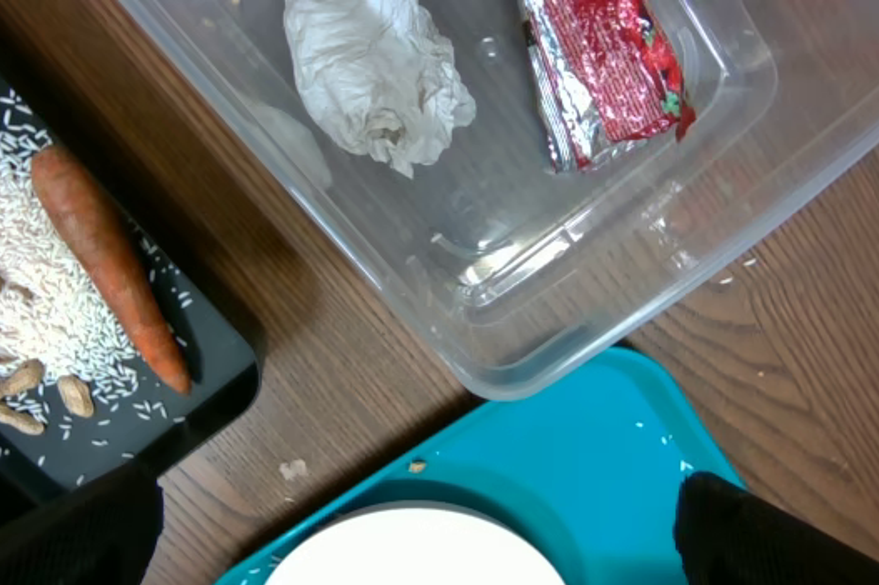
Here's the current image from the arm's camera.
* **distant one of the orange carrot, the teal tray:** the teal tray
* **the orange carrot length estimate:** 11.7 cm
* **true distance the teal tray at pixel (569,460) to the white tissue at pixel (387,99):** 21.3 cm
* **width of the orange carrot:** 2.2 cm
